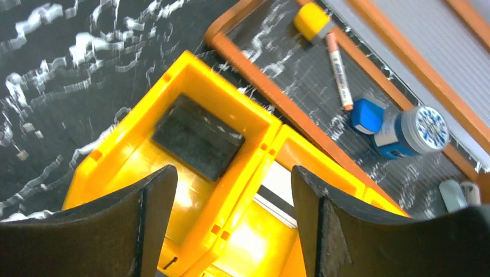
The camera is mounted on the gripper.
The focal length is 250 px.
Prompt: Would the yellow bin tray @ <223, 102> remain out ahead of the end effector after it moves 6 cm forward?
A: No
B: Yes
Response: B: Yes

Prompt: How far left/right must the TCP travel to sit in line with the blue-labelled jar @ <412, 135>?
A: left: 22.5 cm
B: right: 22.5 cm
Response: B: right: 22.5 cm

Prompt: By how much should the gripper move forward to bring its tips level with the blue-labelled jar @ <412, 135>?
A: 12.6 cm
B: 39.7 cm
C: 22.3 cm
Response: A: 12.6 cm

